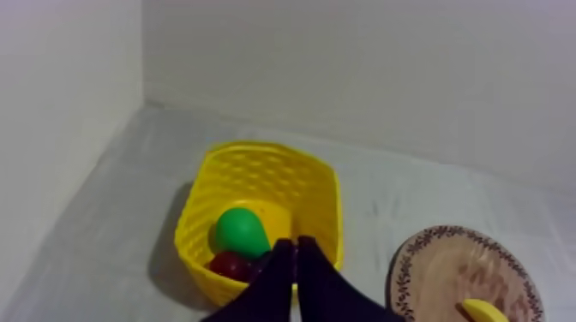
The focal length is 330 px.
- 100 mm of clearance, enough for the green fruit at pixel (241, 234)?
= yes
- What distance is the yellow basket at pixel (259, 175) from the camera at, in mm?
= 497
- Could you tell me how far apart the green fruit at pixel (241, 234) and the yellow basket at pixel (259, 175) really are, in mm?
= 115
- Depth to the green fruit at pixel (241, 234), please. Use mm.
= 407
